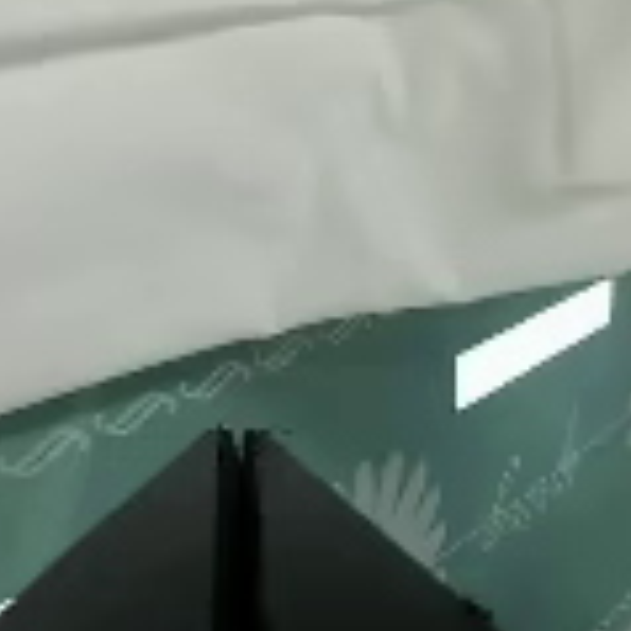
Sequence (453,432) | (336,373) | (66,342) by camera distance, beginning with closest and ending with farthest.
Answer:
(66,342) < (336,373) < (453,432)

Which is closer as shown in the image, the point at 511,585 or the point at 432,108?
the point at 432,108

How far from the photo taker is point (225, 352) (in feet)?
1.259

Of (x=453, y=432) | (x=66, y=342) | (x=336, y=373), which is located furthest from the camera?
(x=453, y=432)

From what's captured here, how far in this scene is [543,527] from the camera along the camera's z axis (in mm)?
597

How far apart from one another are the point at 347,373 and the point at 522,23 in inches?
6.66

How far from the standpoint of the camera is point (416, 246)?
1.530ft

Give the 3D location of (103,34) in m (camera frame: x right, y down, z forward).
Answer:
(-0.055, -0.072, 0.324)

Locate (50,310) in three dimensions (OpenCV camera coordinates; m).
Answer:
(-0.068, -0.001, 0.322)

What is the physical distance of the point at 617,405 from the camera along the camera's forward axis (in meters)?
0.654

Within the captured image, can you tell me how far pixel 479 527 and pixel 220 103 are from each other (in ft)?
0.819

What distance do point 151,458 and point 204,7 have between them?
129 mm

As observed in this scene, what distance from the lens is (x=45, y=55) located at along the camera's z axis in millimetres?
309

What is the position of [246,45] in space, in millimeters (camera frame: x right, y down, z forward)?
(-20, -80, 373)

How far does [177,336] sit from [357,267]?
9.4 centimetres

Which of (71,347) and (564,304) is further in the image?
(564,304)

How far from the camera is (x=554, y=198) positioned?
547 mm

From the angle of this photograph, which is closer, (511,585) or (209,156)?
(209,156)

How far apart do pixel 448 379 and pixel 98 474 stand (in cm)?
19.3

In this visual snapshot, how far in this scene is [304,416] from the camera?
1.386 ft

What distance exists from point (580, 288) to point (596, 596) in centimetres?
17.4

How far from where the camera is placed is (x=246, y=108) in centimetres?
37.7

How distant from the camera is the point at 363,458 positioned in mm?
457
